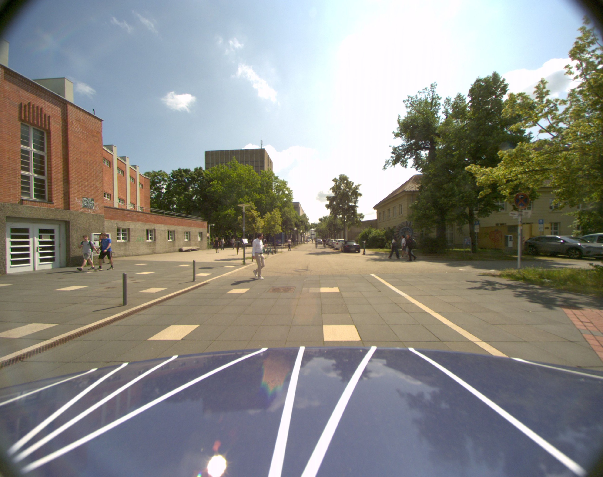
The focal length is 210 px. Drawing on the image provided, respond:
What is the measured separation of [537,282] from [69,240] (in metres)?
20.9

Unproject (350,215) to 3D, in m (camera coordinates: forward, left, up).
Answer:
(25.77, -5.85, 3.09)

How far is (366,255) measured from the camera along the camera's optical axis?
1974 cm

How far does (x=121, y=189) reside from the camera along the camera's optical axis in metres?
24.0

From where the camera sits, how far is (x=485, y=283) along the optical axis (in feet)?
24.0

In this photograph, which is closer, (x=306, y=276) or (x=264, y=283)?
(x=264, y=283)

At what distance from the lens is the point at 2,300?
601cm

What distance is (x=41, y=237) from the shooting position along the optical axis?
10512mm

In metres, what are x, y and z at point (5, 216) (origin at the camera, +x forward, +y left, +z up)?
(9.08, 12.74, 1.04)

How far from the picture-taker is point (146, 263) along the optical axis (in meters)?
14.1

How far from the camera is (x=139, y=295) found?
6717mm

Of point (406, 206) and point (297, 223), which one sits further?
point (297, 223)

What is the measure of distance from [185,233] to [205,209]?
20674mm

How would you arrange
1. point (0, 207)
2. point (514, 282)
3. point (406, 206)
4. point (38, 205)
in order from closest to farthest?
point (514, 282)
point (0, 207)
point (38, 205)
point (406, 206)

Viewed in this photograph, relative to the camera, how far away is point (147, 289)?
743 cm

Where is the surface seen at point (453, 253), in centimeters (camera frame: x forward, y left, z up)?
(1923, -1366, -117)

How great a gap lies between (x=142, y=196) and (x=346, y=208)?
95.1 ft

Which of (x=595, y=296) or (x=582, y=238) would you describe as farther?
(x=582, y=238)

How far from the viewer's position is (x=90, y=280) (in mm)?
8737

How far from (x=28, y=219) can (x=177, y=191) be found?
113 ft

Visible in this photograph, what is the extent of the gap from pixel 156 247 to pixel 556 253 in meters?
34.1

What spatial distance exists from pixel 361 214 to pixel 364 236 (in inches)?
211

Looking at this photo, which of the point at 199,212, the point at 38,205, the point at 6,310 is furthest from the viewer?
the point at 199,212
